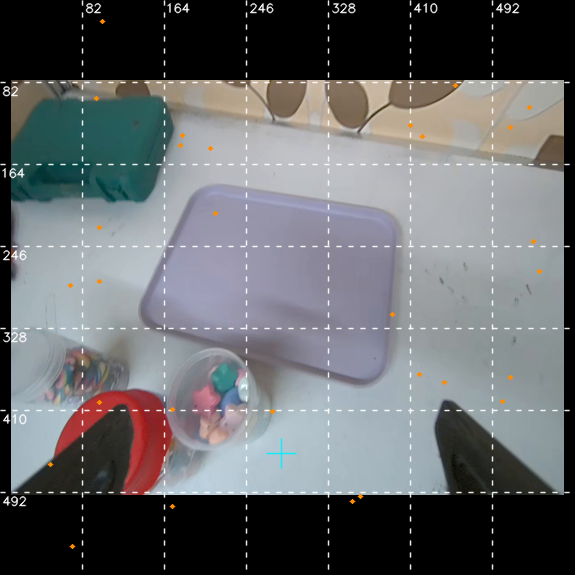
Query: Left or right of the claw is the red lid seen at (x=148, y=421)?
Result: Left.
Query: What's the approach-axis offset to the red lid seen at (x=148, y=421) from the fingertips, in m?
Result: 0.079 m.
